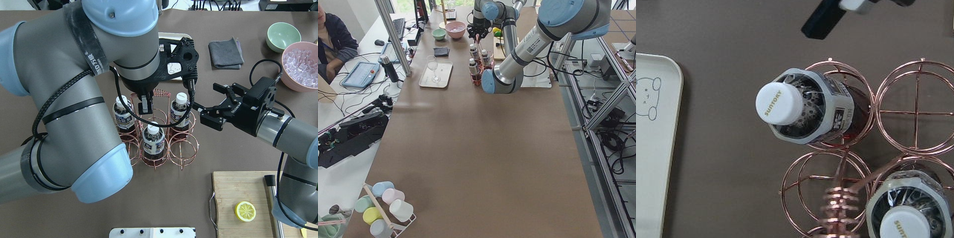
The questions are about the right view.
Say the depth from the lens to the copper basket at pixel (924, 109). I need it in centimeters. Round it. 43cm.
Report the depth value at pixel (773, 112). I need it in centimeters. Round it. 24cm.
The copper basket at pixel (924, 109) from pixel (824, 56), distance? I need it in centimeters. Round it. 14cm.
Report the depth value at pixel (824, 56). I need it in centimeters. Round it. 45cm.
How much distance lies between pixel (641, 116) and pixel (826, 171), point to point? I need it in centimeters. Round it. 26cm.
